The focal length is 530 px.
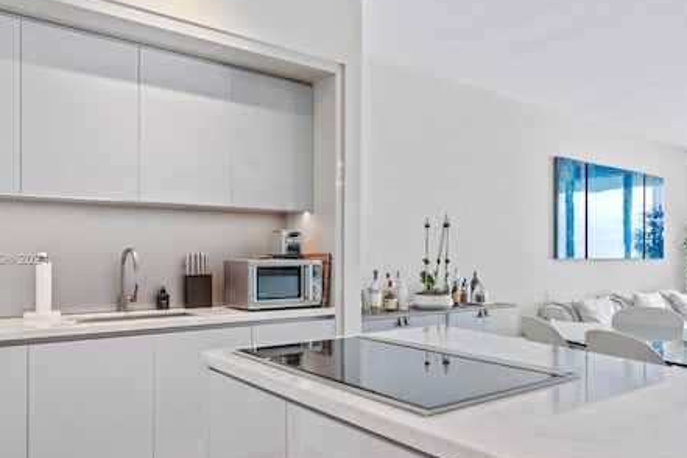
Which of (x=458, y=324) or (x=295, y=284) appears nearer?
(x=295, y=284)

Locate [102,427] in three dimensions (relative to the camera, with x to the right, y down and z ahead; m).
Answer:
(-1.06, 0.87, 2.28)

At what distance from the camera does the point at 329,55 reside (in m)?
3.06

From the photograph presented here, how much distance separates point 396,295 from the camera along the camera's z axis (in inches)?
158

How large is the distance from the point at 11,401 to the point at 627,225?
6294 mm

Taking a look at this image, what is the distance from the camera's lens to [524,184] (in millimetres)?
5185

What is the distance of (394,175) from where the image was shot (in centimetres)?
420

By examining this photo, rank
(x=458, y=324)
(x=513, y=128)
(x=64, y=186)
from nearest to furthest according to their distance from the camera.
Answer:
(x=64, y=186) → (x=458, y=324) → (x=513, y=128)

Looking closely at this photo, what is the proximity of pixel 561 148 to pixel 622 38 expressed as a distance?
2.00m

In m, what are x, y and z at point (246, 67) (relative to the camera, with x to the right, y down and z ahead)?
(-0.54, -0.90, 3.04)

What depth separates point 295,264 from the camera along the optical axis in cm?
295

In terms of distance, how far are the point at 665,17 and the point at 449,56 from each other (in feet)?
4.59

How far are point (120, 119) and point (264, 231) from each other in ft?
3.59

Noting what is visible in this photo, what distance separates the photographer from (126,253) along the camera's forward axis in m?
2.82

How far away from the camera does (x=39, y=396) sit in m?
2.14

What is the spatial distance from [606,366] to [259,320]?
1841mm

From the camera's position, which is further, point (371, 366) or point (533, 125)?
point (533, 125)

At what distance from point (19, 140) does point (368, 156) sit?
2.33m

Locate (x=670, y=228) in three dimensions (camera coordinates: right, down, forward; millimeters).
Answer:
(4461, -4, 7186)

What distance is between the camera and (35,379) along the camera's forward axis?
213 centimetres

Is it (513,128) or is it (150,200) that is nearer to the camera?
(150,200)

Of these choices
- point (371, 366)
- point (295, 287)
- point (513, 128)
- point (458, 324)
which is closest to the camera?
point (371, 366)

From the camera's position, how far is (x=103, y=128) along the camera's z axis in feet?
8.46
